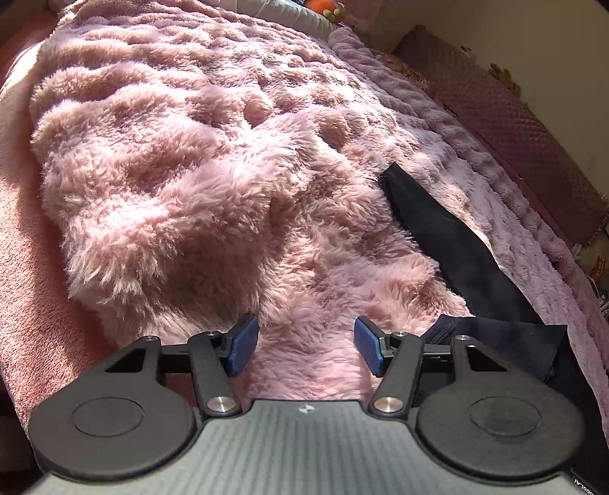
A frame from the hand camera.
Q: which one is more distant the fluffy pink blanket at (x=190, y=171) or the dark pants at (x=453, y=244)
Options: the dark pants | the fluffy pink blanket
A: the dark pants
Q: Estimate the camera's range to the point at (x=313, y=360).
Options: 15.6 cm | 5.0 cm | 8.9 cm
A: 15.6 cm
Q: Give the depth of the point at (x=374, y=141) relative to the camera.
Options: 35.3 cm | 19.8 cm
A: 35.3 cm
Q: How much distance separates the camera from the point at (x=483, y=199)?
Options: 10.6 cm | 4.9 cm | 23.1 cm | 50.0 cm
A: 50.0 cm
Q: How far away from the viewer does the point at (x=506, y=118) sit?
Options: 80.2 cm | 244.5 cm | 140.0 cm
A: 140.0 cm
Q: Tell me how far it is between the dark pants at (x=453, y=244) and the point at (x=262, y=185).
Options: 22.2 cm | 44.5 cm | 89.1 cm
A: 22.2 cm
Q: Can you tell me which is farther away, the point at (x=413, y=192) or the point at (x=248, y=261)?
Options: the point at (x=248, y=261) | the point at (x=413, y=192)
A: the point at (x=413, y=192)
